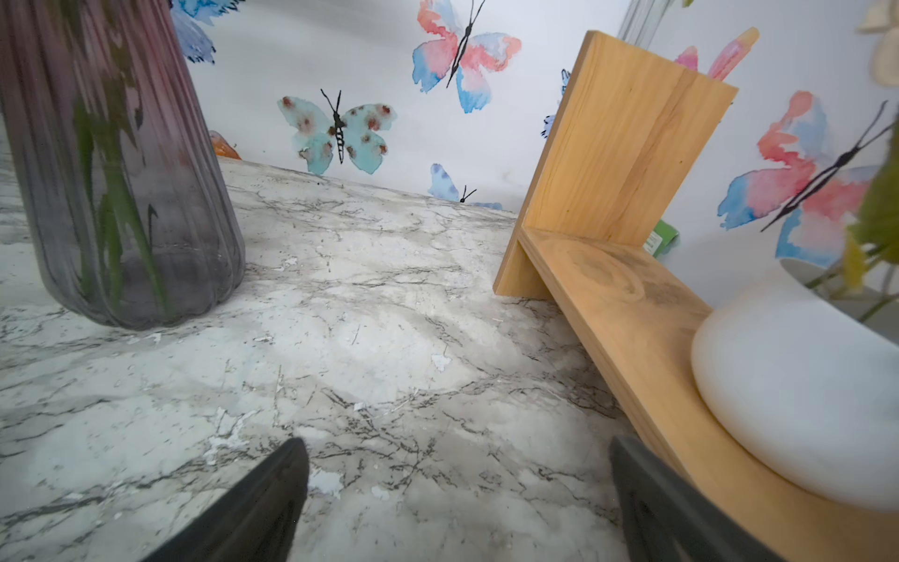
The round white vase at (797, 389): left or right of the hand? Right
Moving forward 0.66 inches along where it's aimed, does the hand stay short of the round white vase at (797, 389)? Yes
